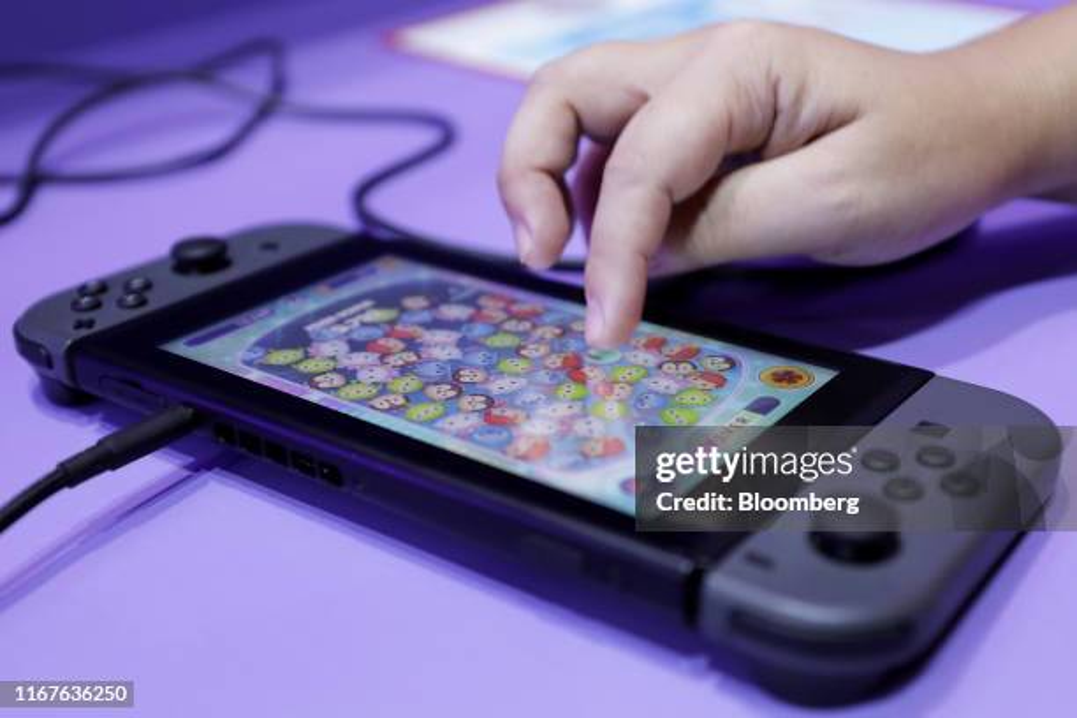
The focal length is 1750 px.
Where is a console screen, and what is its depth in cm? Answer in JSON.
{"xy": [497, 372], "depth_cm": 37.1}
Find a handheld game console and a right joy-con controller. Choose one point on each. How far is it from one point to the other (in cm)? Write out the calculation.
Handheld game console: pixel (549, 430), depth ≈ 34.7 cm
Right joy-con controller: pixel (894, 549), depth ≈ 30.3 cm
Difference in the image plane ≈ 6.2 cm
Depth difference = 34.7 - 30.3 = 4.4 cm
Total distance = sqrt(difference in the image plane^2 + depth difference^2) = sqrt(6.2^2 + 4.4^2) = 7.6 cm
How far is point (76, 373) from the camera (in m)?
0.382
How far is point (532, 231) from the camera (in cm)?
40.3
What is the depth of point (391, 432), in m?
0.342
